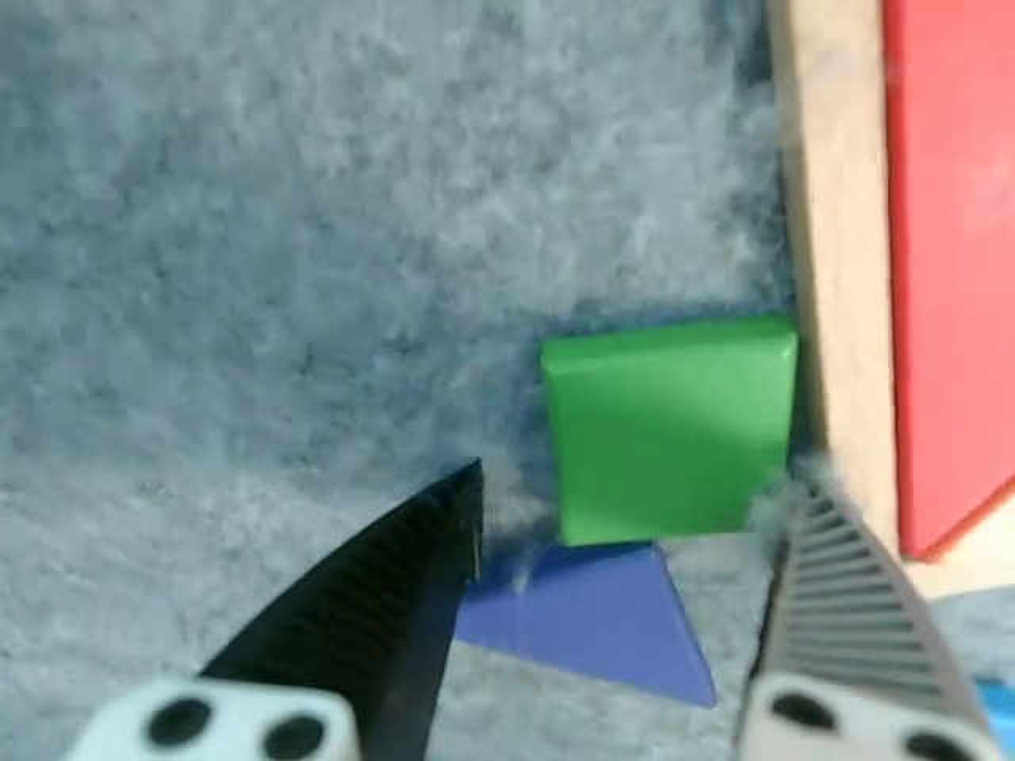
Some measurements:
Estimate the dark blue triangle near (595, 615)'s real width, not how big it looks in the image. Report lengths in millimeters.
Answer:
My estimate is 39 millimeters.
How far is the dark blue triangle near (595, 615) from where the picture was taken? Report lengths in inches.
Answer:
About 4.9 inches.
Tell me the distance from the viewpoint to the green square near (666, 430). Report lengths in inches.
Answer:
4.1 inches or so.
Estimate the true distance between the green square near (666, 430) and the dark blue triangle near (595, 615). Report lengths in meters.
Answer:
About 0.041 meters apart.
